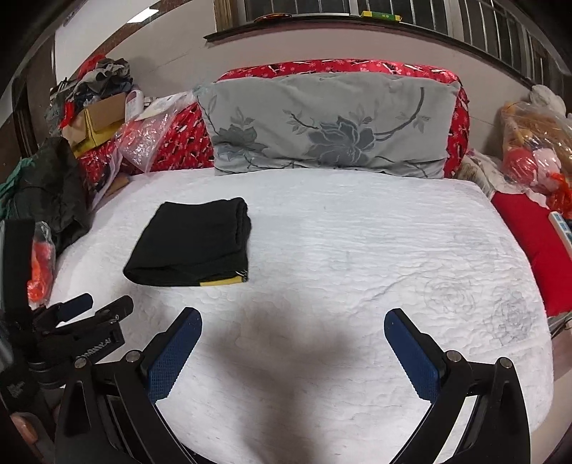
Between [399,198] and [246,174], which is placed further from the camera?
[246,174]

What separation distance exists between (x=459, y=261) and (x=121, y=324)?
535 mm

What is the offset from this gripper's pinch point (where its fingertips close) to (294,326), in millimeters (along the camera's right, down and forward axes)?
(2, 56, 115)

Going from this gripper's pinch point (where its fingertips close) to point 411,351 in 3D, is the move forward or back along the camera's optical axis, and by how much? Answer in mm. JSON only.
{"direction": "back", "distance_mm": 52}

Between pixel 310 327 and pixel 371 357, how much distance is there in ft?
0.26

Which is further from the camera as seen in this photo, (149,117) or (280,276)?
(149,117)

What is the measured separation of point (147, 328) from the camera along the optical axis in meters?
0.24

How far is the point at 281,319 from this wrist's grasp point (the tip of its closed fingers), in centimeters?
13.3

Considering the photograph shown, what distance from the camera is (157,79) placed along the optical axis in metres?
0.68

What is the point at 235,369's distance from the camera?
0.700 ft

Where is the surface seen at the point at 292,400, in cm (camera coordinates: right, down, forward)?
(0.0, 16.0, 18.8)

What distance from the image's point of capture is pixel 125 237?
38.9 cm

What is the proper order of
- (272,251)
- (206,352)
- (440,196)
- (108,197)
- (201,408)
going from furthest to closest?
1. (108,197)
2. (440,196)
3. (272,251)
4. (206,352)
5. (201,408)

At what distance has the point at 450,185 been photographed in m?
0.44

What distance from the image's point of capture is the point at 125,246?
0.37m

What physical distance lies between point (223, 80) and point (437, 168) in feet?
1.93

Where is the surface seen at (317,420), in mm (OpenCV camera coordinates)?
(26, 175, 171)

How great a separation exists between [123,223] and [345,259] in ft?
1.71

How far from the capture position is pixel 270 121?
456 mm

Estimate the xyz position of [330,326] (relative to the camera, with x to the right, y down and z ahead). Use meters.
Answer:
(0.045, 0.093, 0.241)

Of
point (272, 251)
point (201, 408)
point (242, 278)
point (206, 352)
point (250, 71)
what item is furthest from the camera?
point (250, 71)

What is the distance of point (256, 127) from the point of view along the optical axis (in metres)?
0.47

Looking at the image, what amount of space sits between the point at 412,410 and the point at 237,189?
0.50 metres

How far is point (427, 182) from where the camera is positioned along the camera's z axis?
0.45 metres

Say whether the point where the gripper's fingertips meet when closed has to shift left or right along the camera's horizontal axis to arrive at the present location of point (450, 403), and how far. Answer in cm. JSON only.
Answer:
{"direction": "right", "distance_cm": 4.8}

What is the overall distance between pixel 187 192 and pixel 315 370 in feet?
1.61
